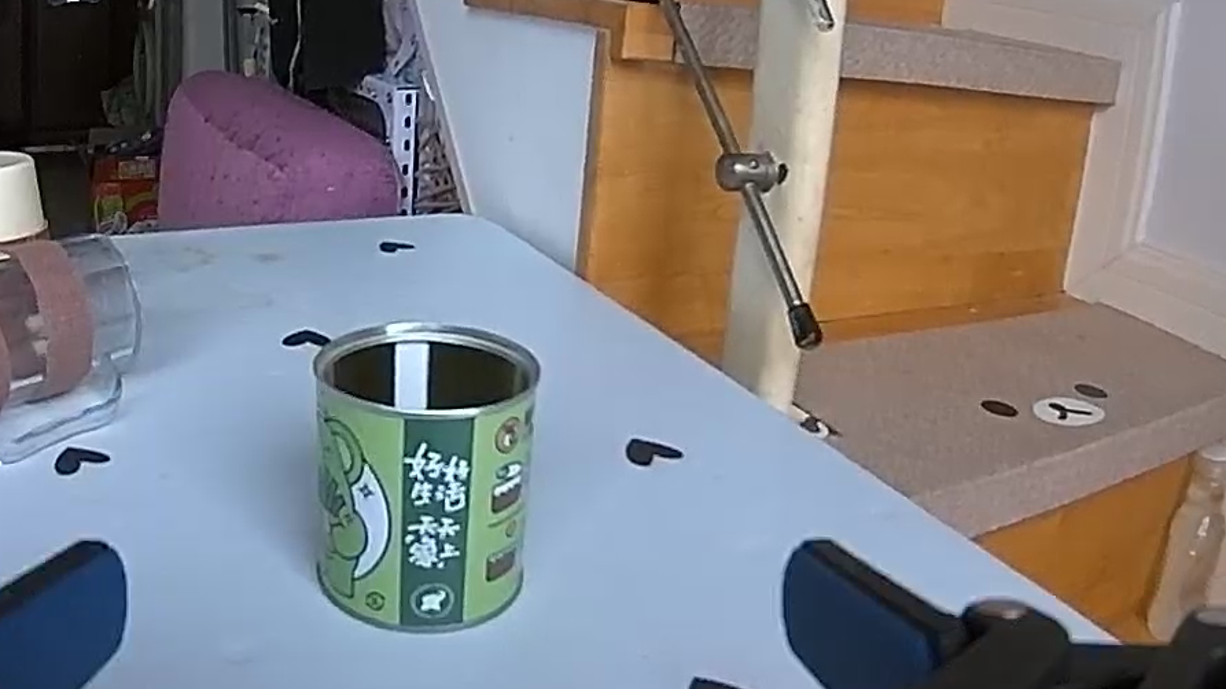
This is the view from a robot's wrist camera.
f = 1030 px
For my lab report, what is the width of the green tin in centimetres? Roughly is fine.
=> 7
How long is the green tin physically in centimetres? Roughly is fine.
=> 11
